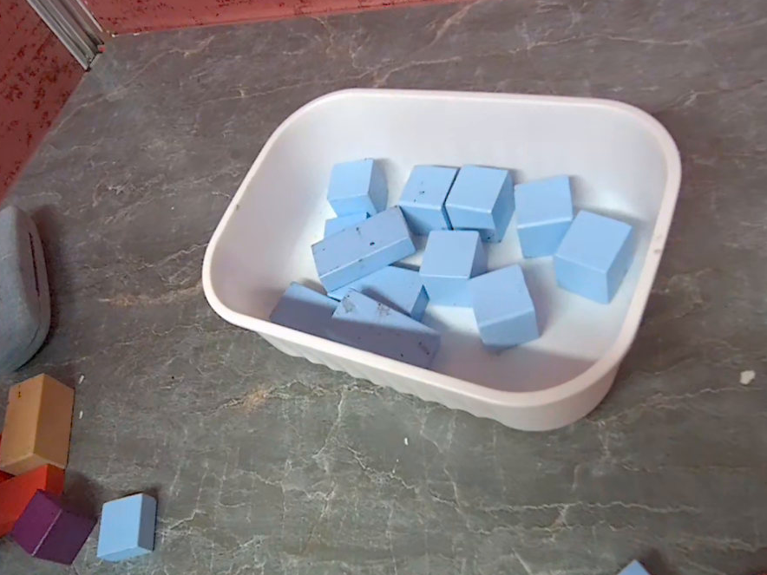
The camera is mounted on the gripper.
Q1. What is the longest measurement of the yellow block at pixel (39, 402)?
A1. about 62 mm

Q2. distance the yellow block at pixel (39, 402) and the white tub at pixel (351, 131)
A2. about 272 mm

